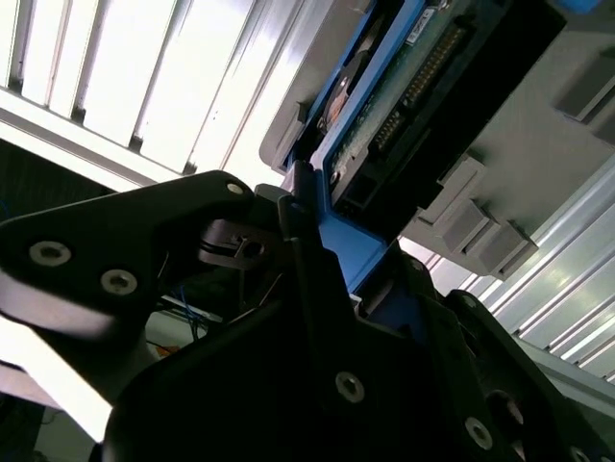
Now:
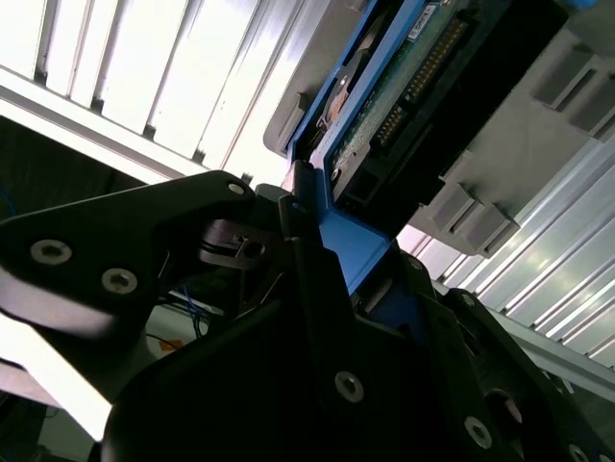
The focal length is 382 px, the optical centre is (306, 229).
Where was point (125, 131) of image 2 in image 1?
[109, 143]
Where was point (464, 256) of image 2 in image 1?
[476, 276]
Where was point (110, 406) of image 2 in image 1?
on the gripper
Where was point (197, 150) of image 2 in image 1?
[188, 163]
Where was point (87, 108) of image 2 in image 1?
[68, 118]
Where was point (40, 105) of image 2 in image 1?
[16, 115]
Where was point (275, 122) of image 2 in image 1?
[273, 133]
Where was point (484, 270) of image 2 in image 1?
[497, 291]
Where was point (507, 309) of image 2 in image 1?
[521, 330]
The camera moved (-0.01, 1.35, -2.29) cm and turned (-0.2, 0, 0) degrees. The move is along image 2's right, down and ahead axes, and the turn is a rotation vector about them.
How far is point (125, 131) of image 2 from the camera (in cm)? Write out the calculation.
Match in image 1: (109, 143)
Lens distortion: small
Without the rotation = (109, 143) rotated by (0.2, 0, 0) degrees = (109, 142)
Disparity in x = 109 - 125 = -16 px
Pixels from centre = 109 - 306 = -197 px
Depth = (focal length * move right - pixels from centre * move ahead) / disparity = (382 * (-0.01) - (-197) * (-2.29)) / (-16) = (-3.82 - 451.13) / (-16) = -454.95 / (-16) = 28.4 cm
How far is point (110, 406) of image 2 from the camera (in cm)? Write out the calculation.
Match in image 1: it moves with the camera, so can't triangulate
Estimated depth ≈ 5.8 cm
